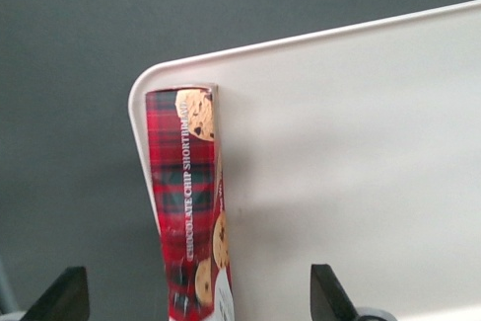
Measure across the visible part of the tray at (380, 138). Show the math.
Physical size ≈ 22.0 cm
Edges: (329, 30), (384, 309)
Apparent size = √((384 − 329)² + (309 − 30)²) = 284 px
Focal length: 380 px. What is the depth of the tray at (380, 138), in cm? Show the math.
Distance = focal length × physical size ÷ apparent size = 380 × 22.0 ÷ 284 = 29.4 cm
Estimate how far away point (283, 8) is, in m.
0.268
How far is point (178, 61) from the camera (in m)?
0.271
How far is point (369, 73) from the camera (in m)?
0.269
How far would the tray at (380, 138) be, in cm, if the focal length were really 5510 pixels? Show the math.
Distance = focal length × physical size ÷ apparent size = 5510 × 22.0 ÷ 284 = 426.8 cm
